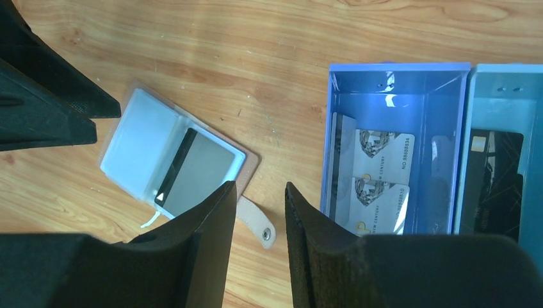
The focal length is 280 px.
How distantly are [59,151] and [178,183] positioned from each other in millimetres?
164

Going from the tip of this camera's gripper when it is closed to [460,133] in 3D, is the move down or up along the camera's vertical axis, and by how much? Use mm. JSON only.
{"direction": "up", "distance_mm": 30}

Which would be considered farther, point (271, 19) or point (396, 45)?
point (271, 19)

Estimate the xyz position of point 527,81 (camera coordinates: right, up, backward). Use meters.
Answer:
(0.148, 0.041, -0.156)

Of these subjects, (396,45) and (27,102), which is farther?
(396,45)

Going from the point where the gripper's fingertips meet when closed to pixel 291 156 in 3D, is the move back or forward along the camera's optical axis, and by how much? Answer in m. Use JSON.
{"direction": "forward", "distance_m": 0.099}

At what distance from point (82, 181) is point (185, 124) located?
15.1cm

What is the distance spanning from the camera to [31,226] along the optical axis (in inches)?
13.04

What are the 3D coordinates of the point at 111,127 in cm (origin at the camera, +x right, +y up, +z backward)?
(-16.9, 2.7, -29.4)

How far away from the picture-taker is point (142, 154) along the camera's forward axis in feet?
0.89

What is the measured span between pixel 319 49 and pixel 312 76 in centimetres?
2.4

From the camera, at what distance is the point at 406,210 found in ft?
0.73

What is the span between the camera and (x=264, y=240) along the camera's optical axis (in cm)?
23.5

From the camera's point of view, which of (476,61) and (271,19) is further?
(271,19)

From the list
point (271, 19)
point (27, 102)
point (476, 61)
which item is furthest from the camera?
point (271, 19)

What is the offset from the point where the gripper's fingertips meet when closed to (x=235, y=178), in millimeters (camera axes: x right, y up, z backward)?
(-24, -5, -106)

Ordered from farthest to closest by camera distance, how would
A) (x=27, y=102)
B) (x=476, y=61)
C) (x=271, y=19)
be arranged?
(x=271, y=19)
(x=476, y=61)
(x=27, y=102)

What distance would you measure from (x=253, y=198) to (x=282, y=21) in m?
0.16

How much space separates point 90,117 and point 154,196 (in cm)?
9.8

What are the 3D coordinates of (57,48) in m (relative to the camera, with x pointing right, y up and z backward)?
(-0.238, 0.117, -0.307)

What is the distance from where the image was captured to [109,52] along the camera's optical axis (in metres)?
0.29

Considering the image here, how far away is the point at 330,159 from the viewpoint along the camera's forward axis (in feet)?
0.58

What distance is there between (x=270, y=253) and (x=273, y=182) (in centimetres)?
6.7

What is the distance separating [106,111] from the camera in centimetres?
21.3

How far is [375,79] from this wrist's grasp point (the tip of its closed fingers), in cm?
10.5

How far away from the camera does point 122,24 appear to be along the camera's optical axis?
0.934 ft

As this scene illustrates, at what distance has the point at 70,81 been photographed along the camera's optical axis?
19.9 cm
